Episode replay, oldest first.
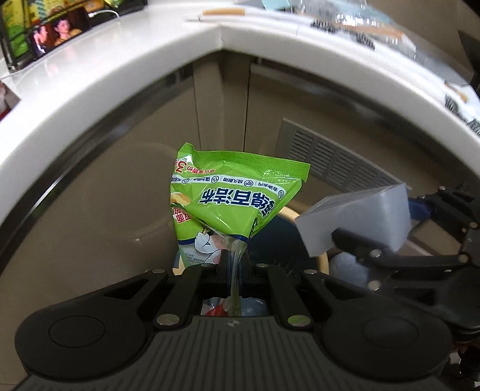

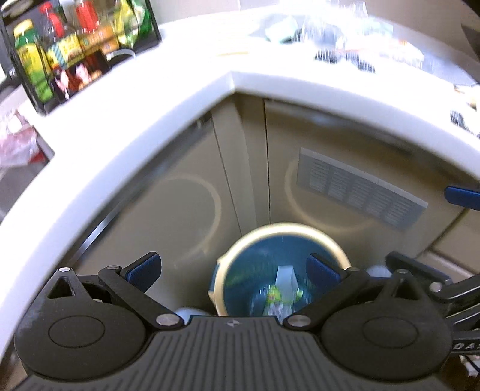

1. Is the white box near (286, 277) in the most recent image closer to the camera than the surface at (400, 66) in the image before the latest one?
no
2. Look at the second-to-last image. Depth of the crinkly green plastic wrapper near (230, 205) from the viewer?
14.9 cm
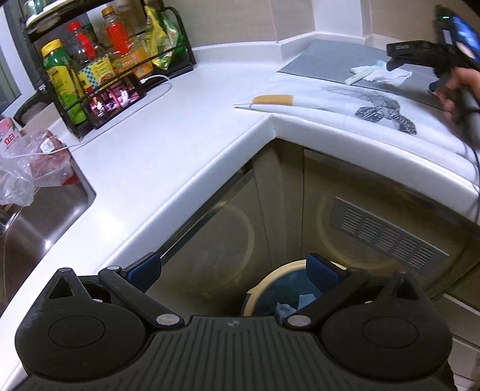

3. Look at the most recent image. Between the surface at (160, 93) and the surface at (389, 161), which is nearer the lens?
the surface at (389, 161)
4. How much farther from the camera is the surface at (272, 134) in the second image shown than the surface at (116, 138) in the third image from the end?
13.5 cm
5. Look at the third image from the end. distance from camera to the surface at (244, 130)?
40.0 cm
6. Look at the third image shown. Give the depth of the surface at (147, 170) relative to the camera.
27.4 cm
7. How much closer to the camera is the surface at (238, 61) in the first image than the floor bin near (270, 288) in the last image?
21.0 cm
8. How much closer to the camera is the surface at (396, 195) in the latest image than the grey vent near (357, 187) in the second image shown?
7.0 cm
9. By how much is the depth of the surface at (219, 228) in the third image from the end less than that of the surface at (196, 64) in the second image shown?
17.2 cm
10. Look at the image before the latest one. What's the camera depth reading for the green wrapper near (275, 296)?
57.4 cm
